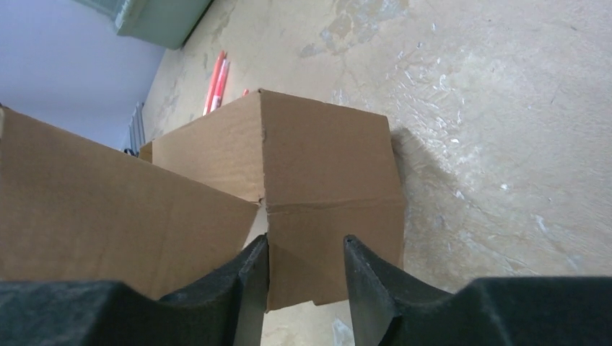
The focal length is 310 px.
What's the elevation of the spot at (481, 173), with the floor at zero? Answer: 0.0 cm
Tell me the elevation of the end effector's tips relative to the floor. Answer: 6.6 cm
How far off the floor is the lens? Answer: 16.7 cm
